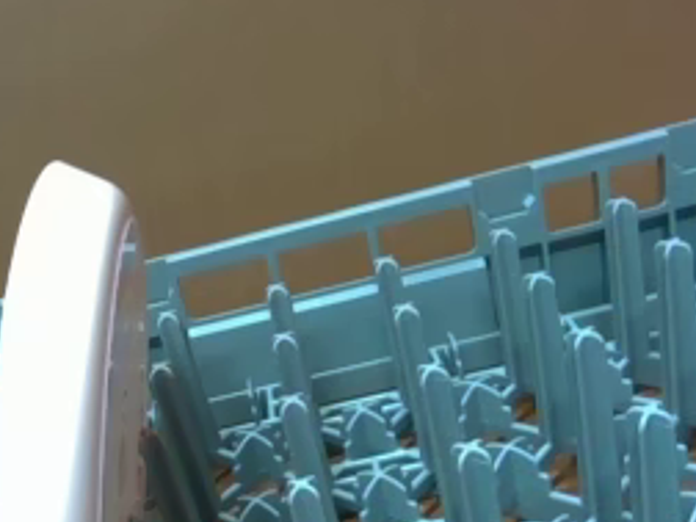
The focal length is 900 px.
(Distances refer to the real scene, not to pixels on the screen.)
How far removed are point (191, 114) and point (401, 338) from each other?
224 millimetres

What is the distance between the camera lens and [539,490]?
1.206 ft

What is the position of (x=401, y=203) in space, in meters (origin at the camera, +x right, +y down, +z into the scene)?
(0.024, -0.028, 0.462)

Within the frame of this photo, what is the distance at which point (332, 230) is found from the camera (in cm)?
46.2

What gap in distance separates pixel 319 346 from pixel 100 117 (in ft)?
0.71

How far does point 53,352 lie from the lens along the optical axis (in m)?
0.20

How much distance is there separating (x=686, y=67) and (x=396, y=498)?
0.38 metres

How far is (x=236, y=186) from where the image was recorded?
59.9 centimetres

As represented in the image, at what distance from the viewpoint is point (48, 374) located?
0.645 feet

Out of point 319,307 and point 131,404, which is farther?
point 319,307

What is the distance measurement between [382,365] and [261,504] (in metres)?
0.13

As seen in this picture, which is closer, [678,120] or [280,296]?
[280,296]

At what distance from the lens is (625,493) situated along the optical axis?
0.36 m

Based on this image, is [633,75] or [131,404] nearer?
[131,404]

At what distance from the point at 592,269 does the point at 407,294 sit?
9.2cm

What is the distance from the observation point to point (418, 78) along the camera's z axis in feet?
1.96

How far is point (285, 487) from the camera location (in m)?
0.41

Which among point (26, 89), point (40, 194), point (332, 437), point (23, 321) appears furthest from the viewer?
point (26, 89)

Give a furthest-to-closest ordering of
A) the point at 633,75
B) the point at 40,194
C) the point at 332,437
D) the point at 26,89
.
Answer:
the point at 633,75
the point at 26,89
the point at 332,437
the point at 40,194

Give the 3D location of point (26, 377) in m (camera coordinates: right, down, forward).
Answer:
(-0.073, 0.026, 0.195)

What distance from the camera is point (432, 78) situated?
59.8 centimetres

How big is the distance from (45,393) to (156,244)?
1.357 ft

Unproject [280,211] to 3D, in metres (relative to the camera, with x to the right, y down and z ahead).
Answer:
(-0.047, -0.033, 0.609)
